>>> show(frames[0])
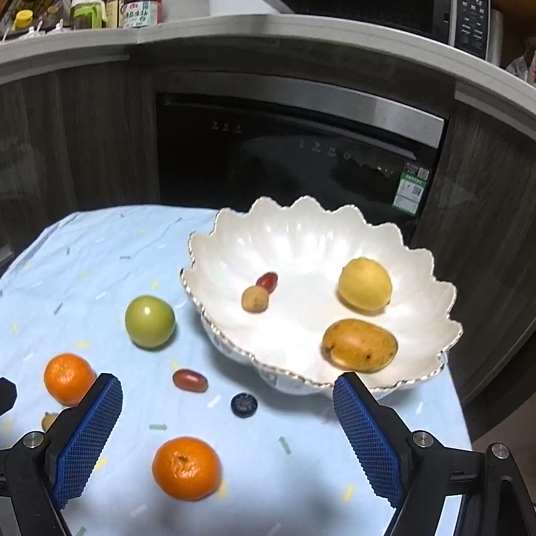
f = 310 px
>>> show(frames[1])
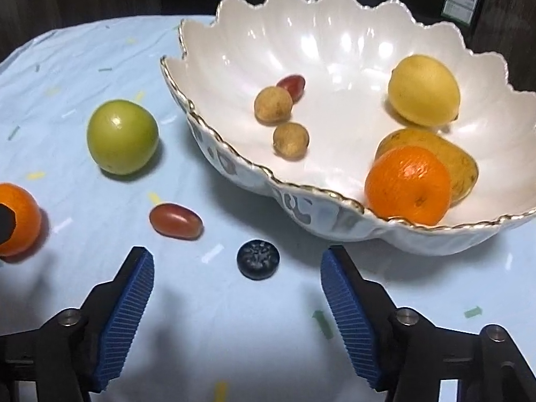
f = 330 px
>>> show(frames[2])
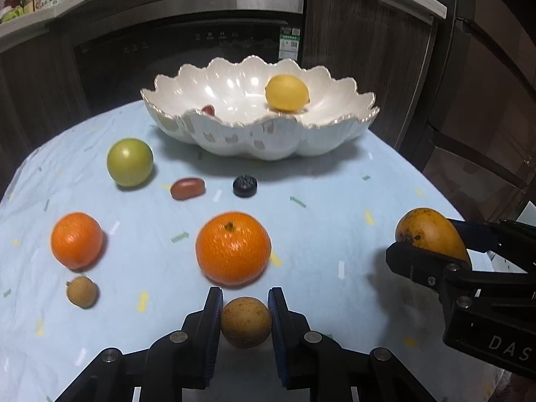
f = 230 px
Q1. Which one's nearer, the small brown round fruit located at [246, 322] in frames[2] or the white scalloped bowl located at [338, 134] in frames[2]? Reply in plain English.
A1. Comparing the small brown round fruit located at [246, 322] in frames[2] with the white scalloped bowl located at [338, 134] in frames[2], the nearer to the camera is the small brown round fruit.

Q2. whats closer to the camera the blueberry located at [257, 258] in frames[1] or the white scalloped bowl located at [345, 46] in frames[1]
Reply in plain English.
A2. Of the two, the blueberry located at [257, 258] in frames[1] and the white scalloped bowl located at [345, 46] in frames[1], the one nearest the camera is the blueberry.

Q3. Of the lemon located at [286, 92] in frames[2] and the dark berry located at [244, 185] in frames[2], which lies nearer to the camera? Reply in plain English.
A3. Of the two, the lemon located at [286, 92] in frames[2] and the dark berry located at [244, 185] in frames[2], the one nearest the camera is the dark berry.

